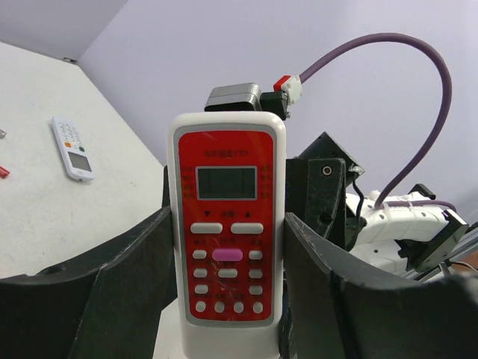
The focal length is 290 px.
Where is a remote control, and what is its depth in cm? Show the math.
Pixel: (226, 156)
Opposite edges: (174, 235), (281, 235)
Span in the image = 281 - 174 = 107 px
Physical span: about 5.1 cm
Distance from the camera = focal length * physical span / span in the image = 290 * 5.1 / 107 = 13.8 cm
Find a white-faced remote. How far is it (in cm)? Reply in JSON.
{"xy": [72, 147], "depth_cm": 50.2}
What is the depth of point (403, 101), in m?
0.703
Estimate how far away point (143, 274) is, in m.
0.103
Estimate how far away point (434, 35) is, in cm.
66.9
